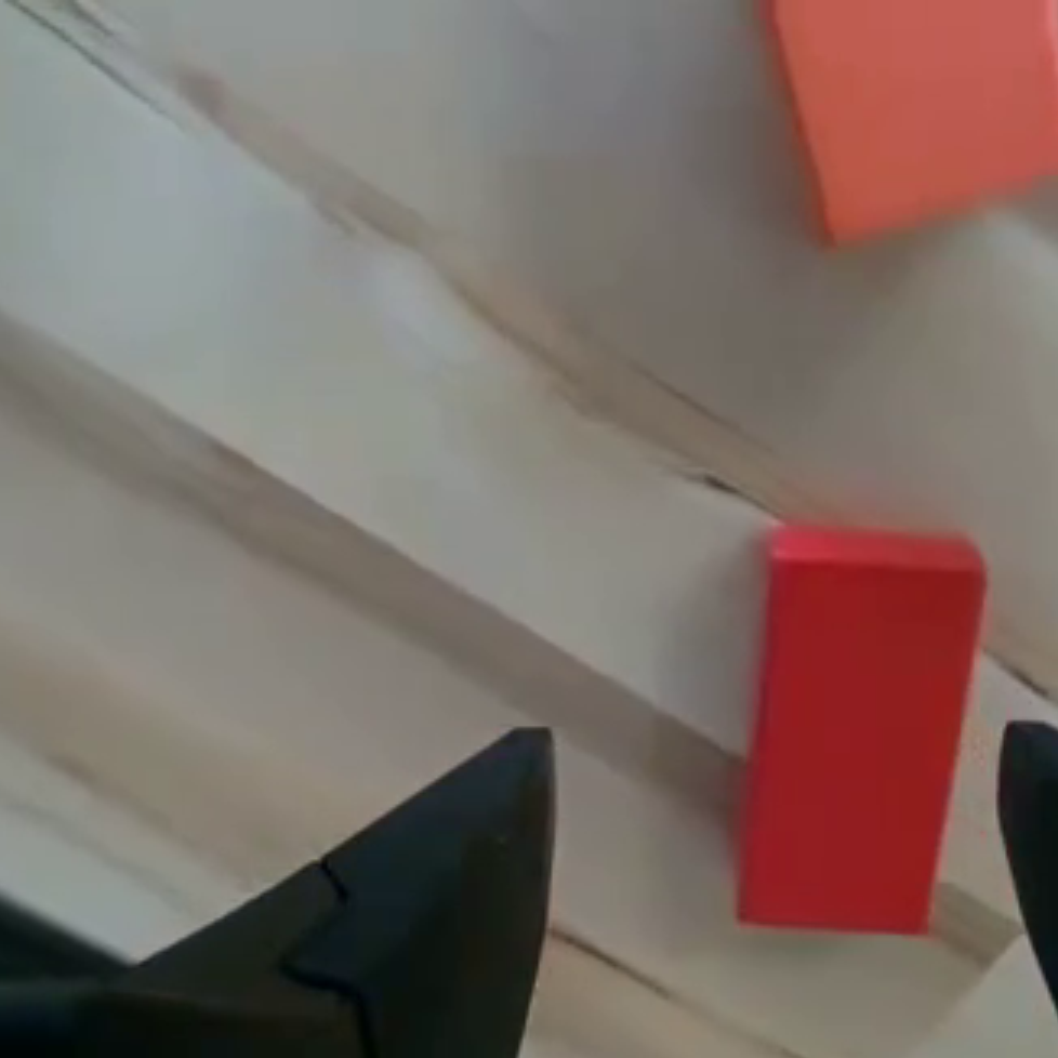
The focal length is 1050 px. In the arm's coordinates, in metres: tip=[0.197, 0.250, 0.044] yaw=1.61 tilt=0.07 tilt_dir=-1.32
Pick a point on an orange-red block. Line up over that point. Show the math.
Orange-red block: pixel (874, 589)
Spot straight below the gripper: (786, 614)
Offset right in the image ≈ 0.012 m
Offset up in the image ≈ 0.004 m
Image right, in the arm's axes = (cos(yaw), sin(yaw)) = (cos(1.61), sin(1.61)) = (-0.039, 0.999)
Image up, in the arm's axes = (-sin(yaw), cos(yaw)) = (-0.999, -0.039)
Move = offset right × image right + offset up × image up = 0.012 × (-0.039, 0.999) + 0.004 × (-0.999, -0.039) = (-0.004, 0.012) m
New position = tip + move = (0.197, 0.250) + (-0.004, 0.012) = (0.193, 0.262) m
Length of the move = √((-0.004)² + 0.012²) = 0.013 m
Already lined up (within 0.02 m)? 0.013 < 0.02, so yes
